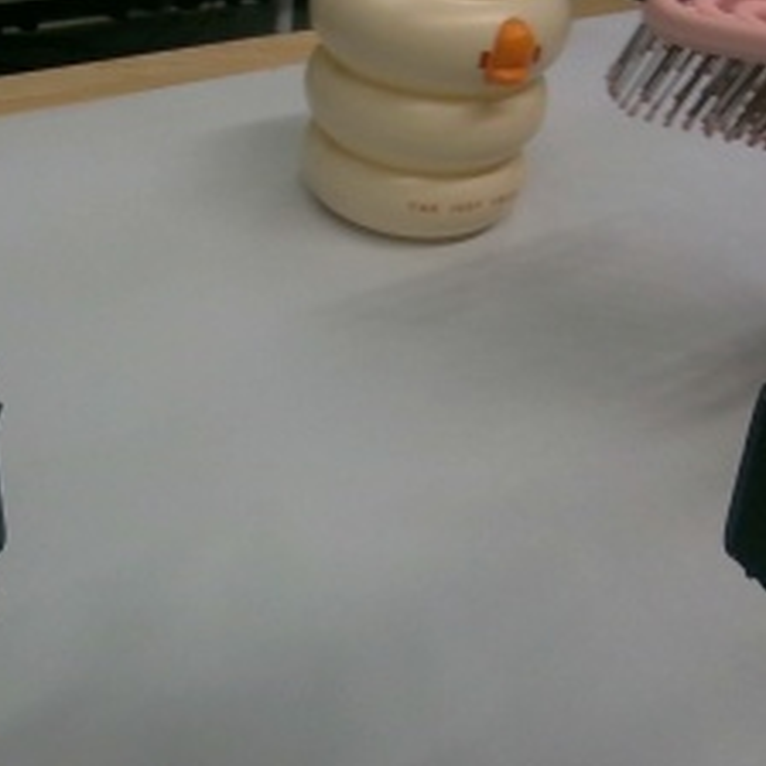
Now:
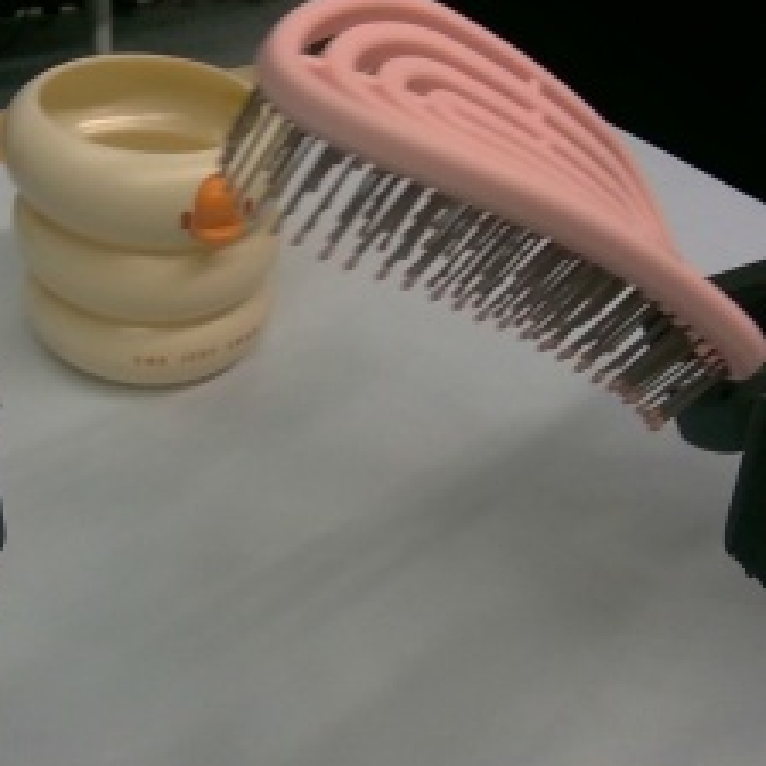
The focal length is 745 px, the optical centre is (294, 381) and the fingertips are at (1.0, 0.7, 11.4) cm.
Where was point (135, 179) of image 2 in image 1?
[438, 20]
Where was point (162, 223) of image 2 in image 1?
[460, 63]
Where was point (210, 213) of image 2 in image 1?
[506, 54]
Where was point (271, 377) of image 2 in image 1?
[530, 238]
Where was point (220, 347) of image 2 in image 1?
[485, 202]
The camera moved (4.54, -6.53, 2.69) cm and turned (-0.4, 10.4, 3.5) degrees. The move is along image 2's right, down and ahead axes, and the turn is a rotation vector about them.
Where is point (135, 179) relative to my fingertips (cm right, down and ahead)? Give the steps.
Same point in image 1: (438, 20)
Lens distortion: small
With the camera's turn undone = (438, 20) rotated by (0.4, -10.4, -3.5) degrees = (279, 15)
Parallax in y = 15 − 179 = -164 px
Pixels from centre = 15 − 381 = -366 px
Depth = (focal length × move down − pixels from centre × move ahead) / parallax = (745 × (-6.53) − (-366) × 2.69) / (-164) = (-4864.85 − (-984.54)) / (-164) = -3880.31 / (-164) = 23.7 cm
Right of the camera = (x − centre x) × depth / focal length = (135 − 294) × 23.7 / 745 = -5.1 cm
Down from the camera = (y − centre y) × depth / focal length = (179 − 381) × 23.7 / 745 = -6.4 cm
Offset = (right, down, depth) − fingertips = (-5.1, -6.4, 23.7) − (1.0, 0.7, 11.4) = (-6.1, -7.1, 12.3) cm
If I closed now, would that point be between the fingertips? no
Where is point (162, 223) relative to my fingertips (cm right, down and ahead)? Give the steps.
Same point in image 1: (460, 63)
Lens distortion: small
With the camera's turn undone = (460, 63) rotated by (0.4, -10.4, -3.5) degrees = (303, 58)
Parallax in y = 58 − 223 = -165 px
Pixels from centre = 58 − 381 = -323 px
Depth = (focal length × move down − pixels from centre × move ahead) / parallax = (745 × (-6.53) − (-323) × 2.69) / (-165) = (-4864.85 − (-868.87)) / (-165) = -3995.98 / (-165) = 24.2 cm
Right of the camera = (x − centre x) × depth / focal length = (162 − 294) × 24.2 / 745 = -4.3 cm
Down from the camera = (y − centre y) × depth / focal length = (223 − 381) × 24.2 / 745 = -5.1 cm
Offset = (right, down, depth) − fingertips = (-4.3, -5.1, 24.2) − (1.0, 0.7, 11.4) = (-5.3, -5.8, 12.8) cm
If I closed now, would that point be between the fingertips? no
